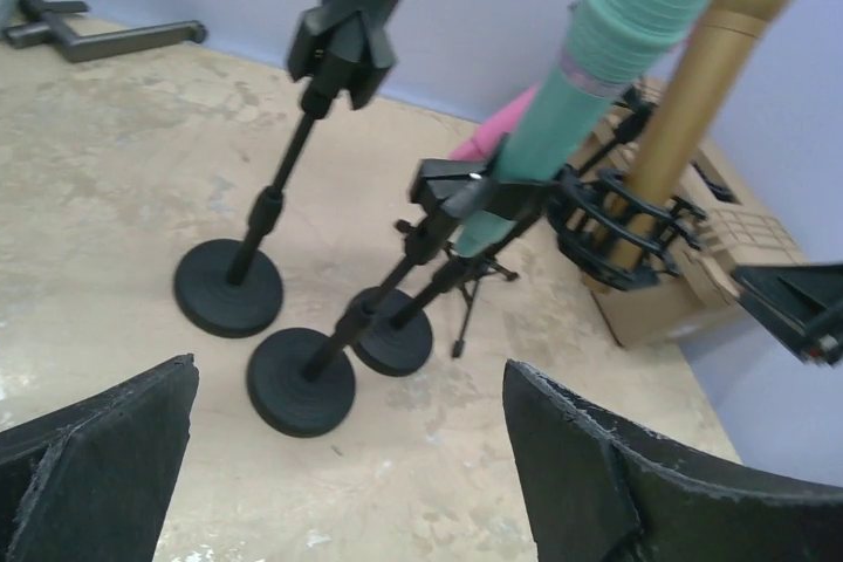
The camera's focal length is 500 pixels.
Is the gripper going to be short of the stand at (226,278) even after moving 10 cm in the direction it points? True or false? True.
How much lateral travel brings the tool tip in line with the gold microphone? Right: 20.5 cm.
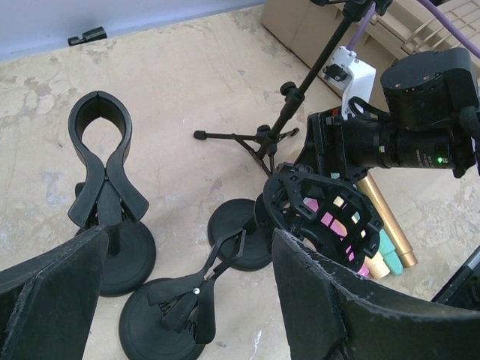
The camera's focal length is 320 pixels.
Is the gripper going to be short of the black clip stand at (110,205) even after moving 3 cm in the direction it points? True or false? True.
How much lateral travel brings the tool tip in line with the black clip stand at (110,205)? Left: 5.7 cm.
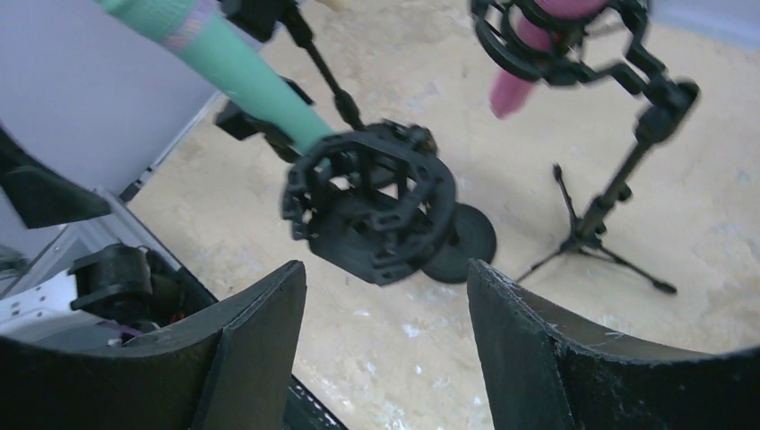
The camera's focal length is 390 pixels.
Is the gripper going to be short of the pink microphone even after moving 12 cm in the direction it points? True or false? True.
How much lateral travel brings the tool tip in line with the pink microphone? Right: 9.6 cm.
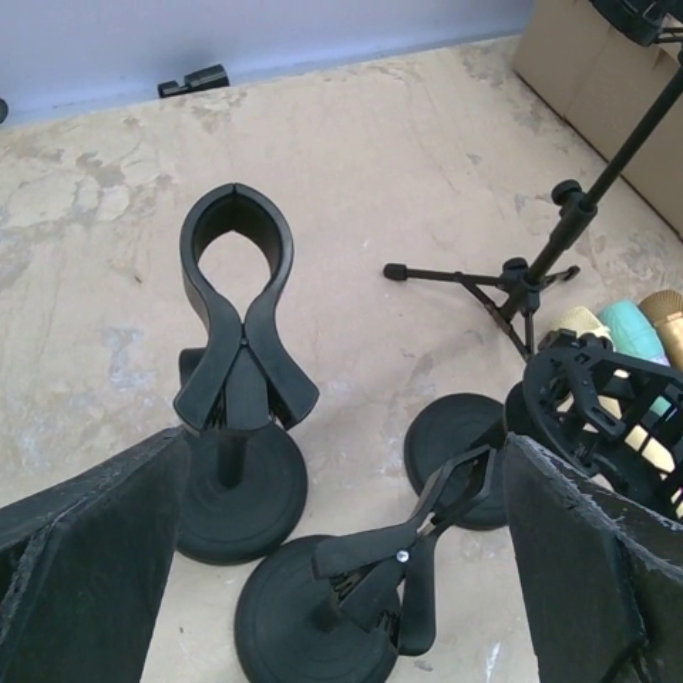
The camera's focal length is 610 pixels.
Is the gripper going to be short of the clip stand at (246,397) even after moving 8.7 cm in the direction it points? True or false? False.
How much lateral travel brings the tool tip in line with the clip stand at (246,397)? Left: 4.1 cm.
